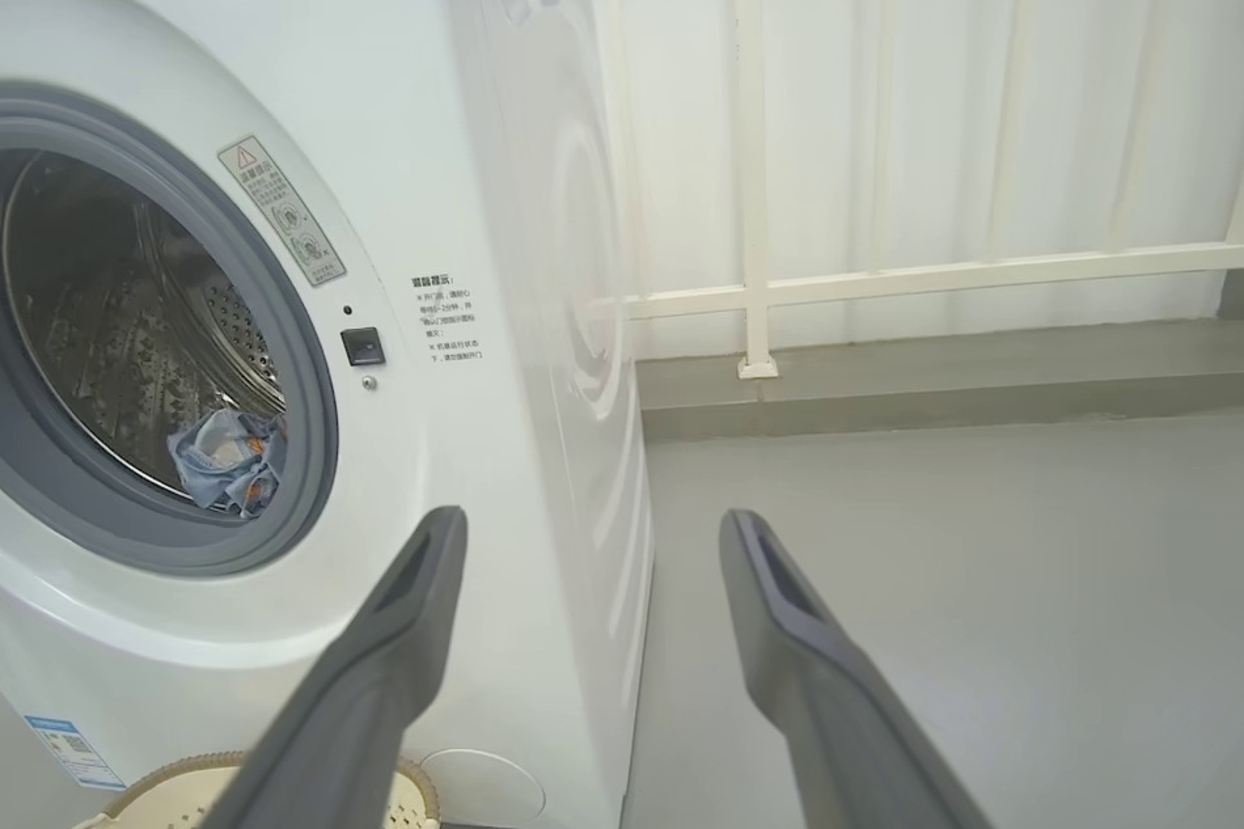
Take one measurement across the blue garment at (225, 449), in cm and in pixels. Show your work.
Actual size ~ 8.2 cm
Opposite edges: (216, 503), (233, 411)
Apparent size = sqrt((233 - 216)**2 + (503 - 411)**2) = 94 px
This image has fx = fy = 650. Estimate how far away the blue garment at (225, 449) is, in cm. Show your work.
Distance = focal length * actual size / apparent size = 650 * 8.2 / 94 = 56.7 cm
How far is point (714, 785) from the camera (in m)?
0.62
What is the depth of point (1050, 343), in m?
1.22
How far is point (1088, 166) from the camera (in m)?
1.07
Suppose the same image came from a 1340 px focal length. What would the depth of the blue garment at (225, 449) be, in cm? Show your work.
Distance = focal length * actual size / apparent size = 1340 * 8.2 / 94 = 116.9 cm
